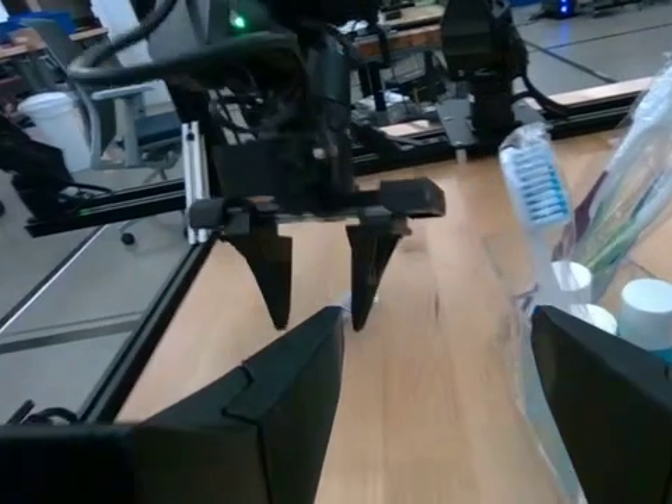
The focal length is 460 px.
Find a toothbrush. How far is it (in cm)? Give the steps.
Position in the image: (535, 184)
Edge pixels: (522, 229), (570, 217)
Size in pixels = sqrt((570 - 522)**2 + (229 - 217)**2) = 49 px
Physical size ~ 1.6 cm
Depth = focal length * physical size / size in pixels = 460 * 1.6 / 49 = 15.0 cm
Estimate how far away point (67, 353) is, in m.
1.777
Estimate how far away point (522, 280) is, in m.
0.353
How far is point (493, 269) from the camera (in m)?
0.372
